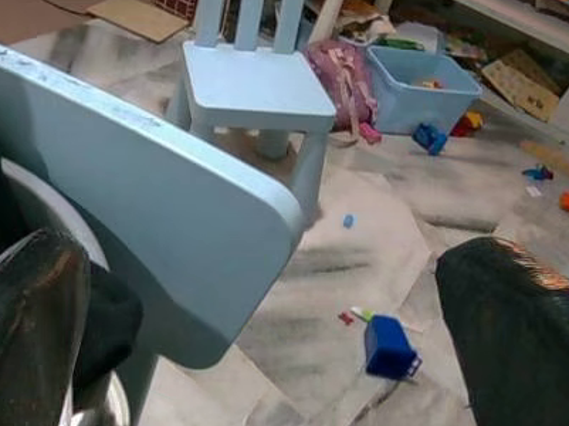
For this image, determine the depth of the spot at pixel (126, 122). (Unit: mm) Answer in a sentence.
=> The estimated depth of the spot at pixel (126, 122) from the camera is 392 mm.
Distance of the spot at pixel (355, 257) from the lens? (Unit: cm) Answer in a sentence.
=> The camera is separated from the spot at pixel (355, 257) by 131.0 cm.
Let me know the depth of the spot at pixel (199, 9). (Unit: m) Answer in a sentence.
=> The spot at pixel (199, 9) lies at roughly 1.230 m from the camera.
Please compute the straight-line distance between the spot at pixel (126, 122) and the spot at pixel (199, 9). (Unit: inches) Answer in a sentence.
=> As the crow flies, the spot at pixel (126, 122) to the spot at pixel (199, 9) is 36.3 in.
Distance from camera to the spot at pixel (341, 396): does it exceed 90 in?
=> nope
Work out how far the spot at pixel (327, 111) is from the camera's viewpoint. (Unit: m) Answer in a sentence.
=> From where the picture was taken, the spot at pixel (327, 111) is about 1.185 m away.
